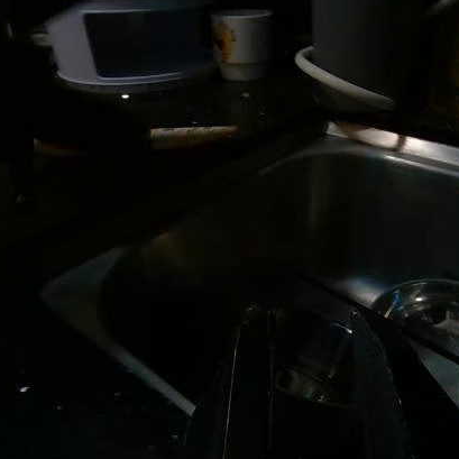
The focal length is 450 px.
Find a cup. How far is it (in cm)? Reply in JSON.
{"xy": [242, 30], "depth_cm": 60.6}
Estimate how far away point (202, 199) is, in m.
0.420
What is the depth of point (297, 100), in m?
0.567
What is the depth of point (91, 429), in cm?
18.2
